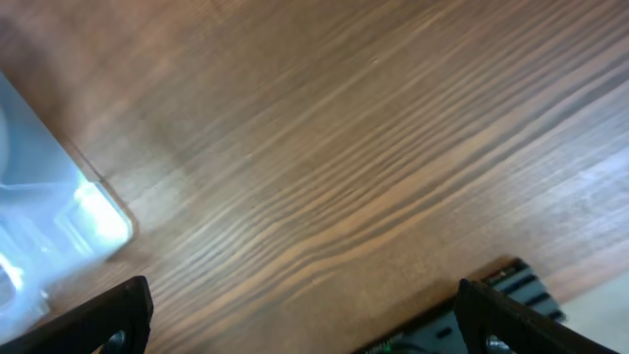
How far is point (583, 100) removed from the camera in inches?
10.60

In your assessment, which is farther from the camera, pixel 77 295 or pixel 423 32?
pixel 77 295

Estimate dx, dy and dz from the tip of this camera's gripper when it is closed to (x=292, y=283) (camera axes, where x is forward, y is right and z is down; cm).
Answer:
(23.7, -2.0, 7.7)

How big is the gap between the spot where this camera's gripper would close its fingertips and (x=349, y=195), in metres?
0.219

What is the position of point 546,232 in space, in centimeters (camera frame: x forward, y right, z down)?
(28.7, 21.4, 5.1)

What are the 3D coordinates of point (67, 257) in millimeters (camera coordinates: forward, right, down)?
(370, -286, 95)

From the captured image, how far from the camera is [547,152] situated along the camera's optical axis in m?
0.279

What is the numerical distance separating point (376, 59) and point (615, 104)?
0.666ft

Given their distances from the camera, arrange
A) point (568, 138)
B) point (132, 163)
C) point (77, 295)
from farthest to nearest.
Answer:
point (77, 295)
point (132, 163)
point (568, 138)

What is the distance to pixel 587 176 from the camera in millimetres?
276

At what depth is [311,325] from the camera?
33.5 centimetres

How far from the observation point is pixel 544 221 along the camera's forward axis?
28.6cm

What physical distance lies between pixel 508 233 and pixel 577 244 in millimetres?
59

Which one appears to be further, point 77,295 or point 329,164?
point 77,295

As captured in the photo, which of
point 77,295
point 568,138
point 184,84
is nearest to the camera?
point 568,138

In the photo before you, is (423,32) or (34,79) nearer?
(423,32)

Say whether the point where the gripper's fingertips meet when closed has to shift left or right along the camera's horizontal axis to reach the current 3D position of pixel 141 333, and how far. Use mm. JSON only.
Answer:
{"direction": "left", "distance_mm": 48}

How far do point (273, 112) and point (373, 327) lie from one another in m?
0.240

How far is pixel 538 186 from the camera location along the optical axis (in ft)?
0.930

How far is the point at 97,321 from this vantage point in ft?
0.235

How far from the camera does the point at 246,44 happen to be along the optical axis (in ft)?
1.008

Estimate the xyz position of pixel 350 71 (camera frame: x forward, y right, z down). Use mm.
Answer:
(295, 36, -97)

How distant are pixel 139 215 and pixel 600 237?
0.452 meters

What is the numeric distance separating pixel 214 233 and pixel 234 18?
217 millimetres

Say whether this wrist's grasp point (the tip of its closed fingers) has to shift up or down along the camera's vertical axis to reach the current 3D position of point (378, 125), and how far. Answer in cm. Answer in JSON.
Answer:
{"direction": "up", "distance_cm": 8.2}

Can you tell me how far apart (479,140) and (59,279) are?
0.487 metres

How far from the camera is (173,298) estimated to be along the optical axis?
0.357m
